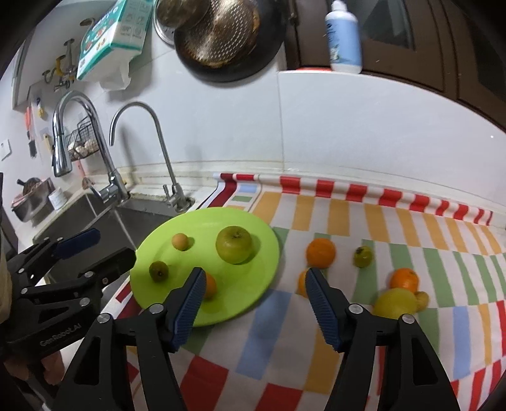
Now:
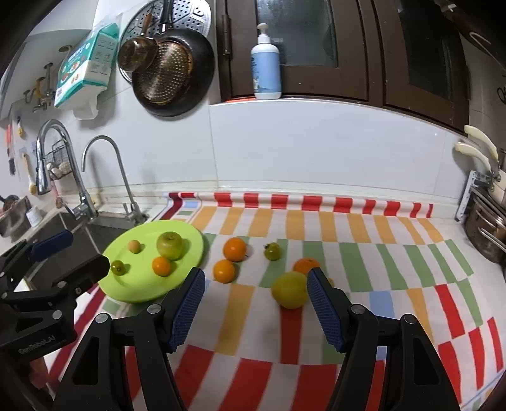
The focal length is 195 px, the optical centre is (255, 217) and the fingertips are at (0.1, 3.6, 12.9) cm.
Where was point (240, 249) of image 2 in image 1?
[330, 254]
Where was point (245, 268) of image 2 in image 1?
[332, 277]
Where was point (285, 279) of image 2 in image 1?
[396, 297]
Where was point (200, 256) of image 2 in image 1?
[278, 261]
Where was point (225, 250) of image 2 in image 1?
[311, 254]
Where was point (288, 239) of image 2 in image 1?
[373, 240]
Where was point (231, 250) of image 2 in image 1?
[320, 255]
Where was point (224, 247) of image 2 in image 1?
[307, 250]
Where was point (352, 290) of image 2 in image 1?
[439, 305]
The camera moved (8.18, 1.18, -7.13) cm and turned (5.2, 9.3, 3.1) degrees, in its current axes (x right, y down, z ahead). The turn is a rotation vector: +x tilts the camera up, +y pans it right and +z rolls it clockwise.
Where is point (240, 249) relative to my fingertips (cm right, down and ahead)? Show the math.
In image 1: (330, 254)
Lens distortion: too large to triangulate
Estimated depth ~ 30.4 cm
Right of the camera = (x - centre x) * depth / focal length = (240 - 255) * 30.4 / 195 = -2.3 cm
Down from the camera = (y - centre y) * depth / focal length = (249 - 217) * 30.4 / 195 = 5.0 cm
From the fingertips = (right, down, depth) - fingertips = (-2.3, 5.0, 30.4) - (0.1, 3.6, 12.9) = (-2.4, 1.4, 17.5) cm
Would the fingertips close on that exact spot? no
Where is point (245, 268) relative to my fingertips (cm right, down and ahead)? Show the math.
In image 1: (332, 277)
Lens distortion: too large to triangulate
Estimated depth ~ 30.3 cm
Right of the camera ~ -1.6 cm
Down from the camera ~ 8.2 cm
From the fingertips = (right, down, depth) - fingertips = (-1.6, 8.2, 30.3) - (0.1, 3.6, 12.9) = (-1.7, 4.6, 17.4) cm
Would the fingertips close on that exact spot? no
